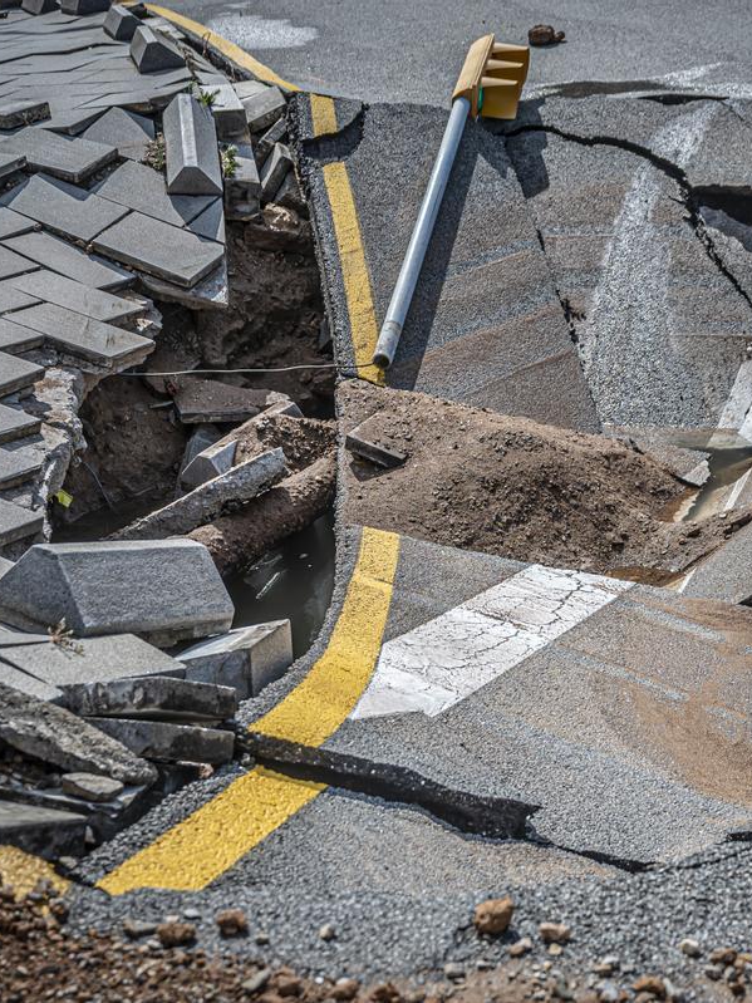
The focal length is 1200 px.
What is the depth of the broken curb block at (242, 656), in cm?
392.4
